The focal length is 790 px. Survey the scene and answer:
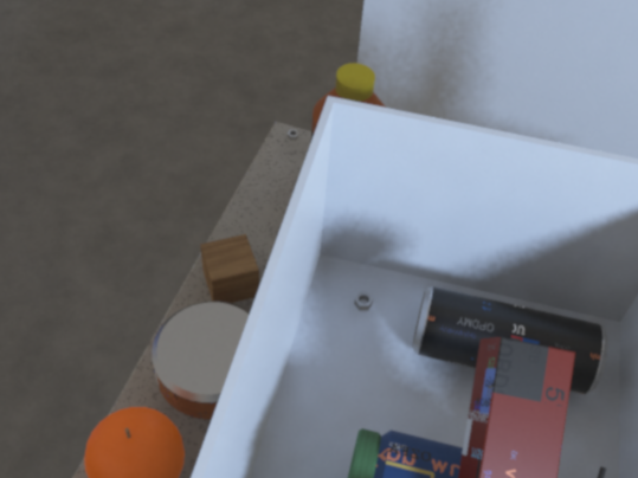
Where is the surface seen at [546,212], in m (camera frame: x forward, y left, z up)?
(0.566, -0.162, 0.019)

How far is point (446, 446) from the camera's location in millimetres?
486

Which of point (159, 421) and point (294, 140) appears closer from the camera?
point (159, 421)

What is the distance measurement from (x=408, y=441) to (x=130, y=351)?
0.91 m

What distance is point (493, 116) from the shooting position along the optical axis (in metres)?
1.13

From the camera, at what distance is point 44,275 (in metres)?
1.40

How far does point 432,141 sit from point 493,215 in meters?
0.08

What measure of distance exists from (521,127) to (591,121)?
95 mm

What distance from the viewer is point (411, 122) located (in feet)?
1.75

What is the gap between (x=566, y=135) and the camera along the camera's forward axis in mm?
1110

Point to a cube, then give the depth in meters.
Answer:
[230, 269], 0.609 meters

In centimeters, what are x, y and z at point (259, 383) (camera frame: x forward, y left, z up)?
(48.3, 3.6, -8.9)

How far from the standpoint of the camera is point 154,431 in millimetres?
502

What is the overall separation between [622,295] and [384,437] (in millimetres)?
244

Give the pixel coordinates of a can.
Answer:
(197,355)

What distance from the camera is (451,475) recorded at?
461 millimetres

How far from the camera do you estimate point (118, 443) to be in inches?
19.39
